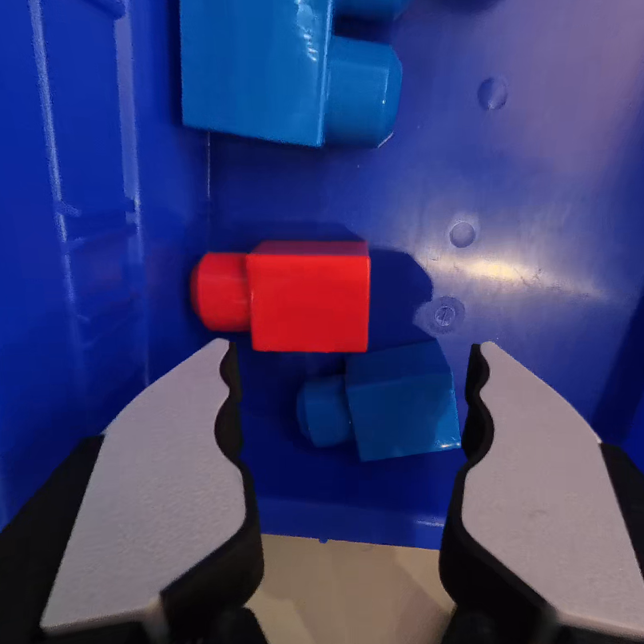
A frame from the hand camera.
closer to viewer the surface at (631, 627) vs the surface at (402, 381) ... the surface at (631, 627)
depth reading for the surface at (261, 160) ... 16.7 cm
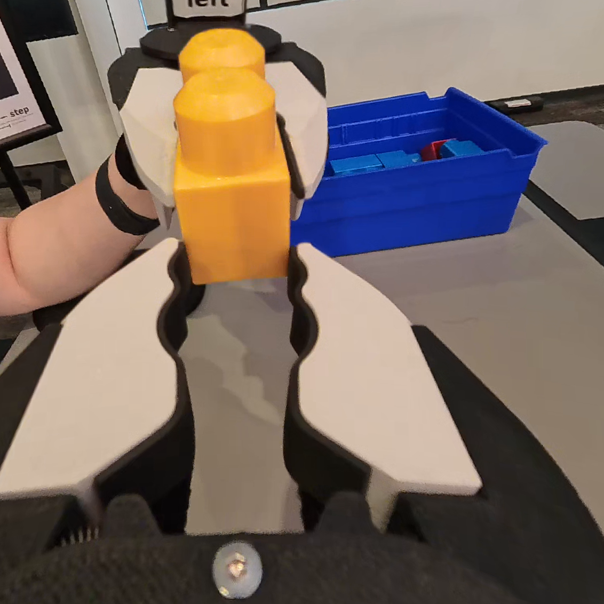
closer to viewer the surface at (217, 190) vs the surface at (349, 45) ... the surface at (217, 190)
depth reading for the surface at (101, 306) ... 9.4 cm
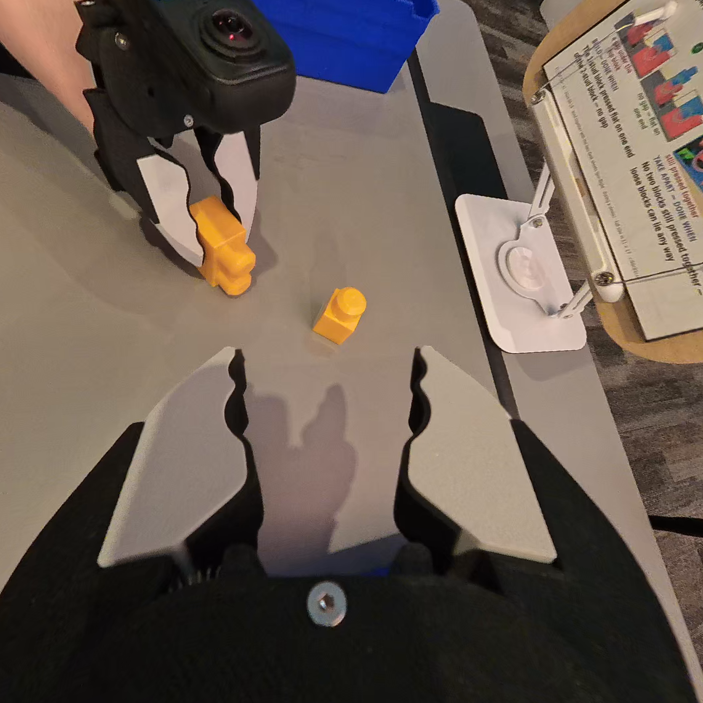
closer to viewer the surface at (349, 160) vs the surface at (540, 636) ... the surface at (540, 636)
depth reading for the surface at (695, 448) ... 172.0 cm
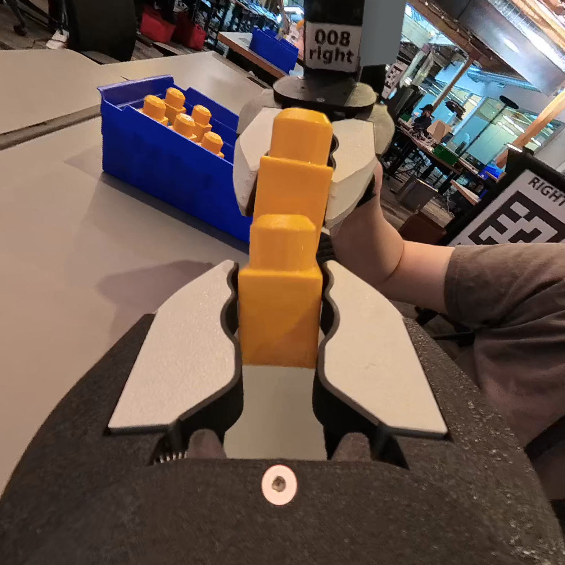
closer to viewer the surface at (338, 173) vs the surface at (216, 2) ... the surface at (338, 173)
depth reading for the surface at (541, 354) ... 33.8 cm
